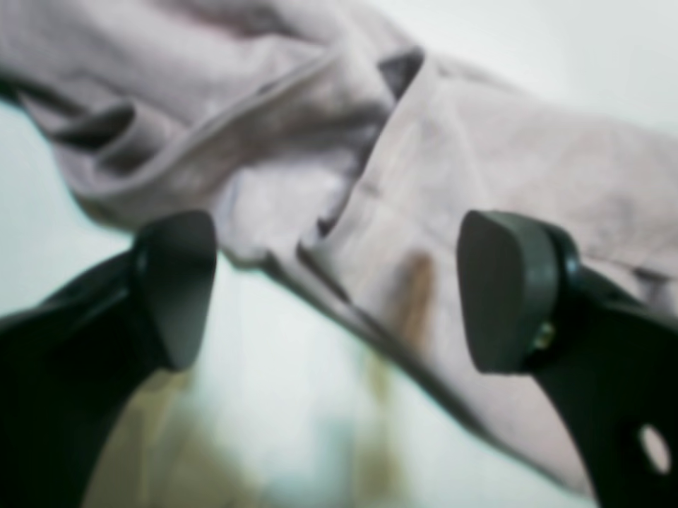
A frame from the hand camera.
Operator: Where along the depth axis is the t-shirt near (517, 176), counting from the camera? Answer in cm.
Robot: The t-shirt near (517, 176) is at a depth of 15.9 cm.
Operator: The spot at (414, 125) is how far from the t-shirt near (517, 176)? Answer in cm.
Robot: The t-shirt near (517, 176) and the spot at (414, 125) sit about 5.1 cm from each other.
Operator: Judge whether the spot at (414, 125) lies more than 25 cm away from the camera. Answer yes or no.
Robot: No.
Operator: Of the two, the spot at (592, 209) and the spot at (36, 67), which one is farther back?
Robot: Of the pair the spot at (592, 209) and the spot at (36, 67), the one farther out is the spot at (592, 209).
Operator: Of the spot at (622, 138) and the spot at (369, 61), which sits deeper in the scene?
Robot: Seen from the camera, of the spot at (622, 138) and the spot at (369, 61) the further one is the spot at (622, 138).
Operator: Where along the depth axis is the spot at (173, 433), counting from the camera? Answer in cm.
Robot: The photo places the spot at (173, 433) at a depth of 14.0 cm.
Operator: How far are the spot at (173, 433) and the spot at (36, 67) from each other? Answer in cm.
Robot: The distance from the spot at (173, 433) to the spot at (36, 67) is 12.7 cm.
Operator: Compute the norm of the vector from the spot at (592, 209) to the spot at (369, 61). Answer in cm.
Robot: Straight-line distance, the spot at (592, 209) to the spot at (369, 61): 12.2 cm.
